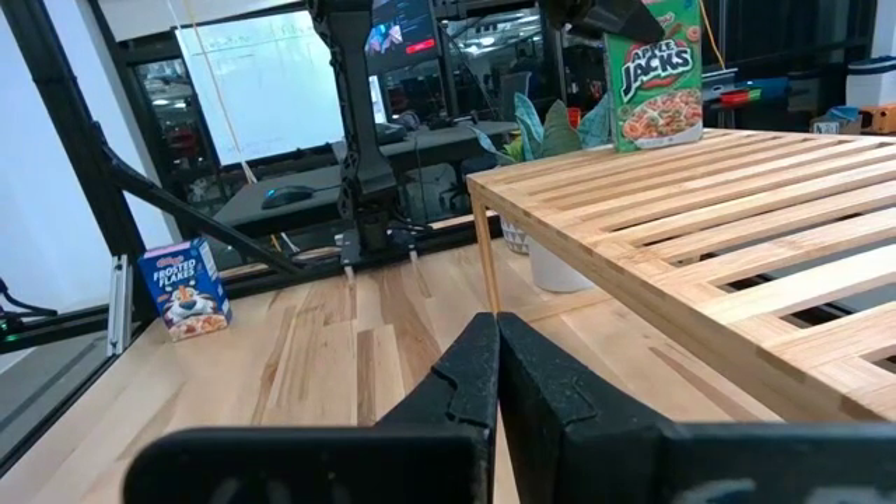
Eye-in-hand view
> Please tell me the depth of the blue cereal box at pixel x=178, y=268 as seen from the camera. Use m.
Roughly 0.585 m.
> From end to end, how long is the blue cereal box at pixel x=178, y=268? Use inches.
Roughly 4.9 in.
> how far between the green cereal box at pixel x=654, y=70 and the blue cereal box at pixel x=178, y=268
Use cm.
Roughly 59.3 cm.
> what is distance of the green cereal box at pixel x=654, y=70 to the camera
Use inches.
Roughly 15.4 in.
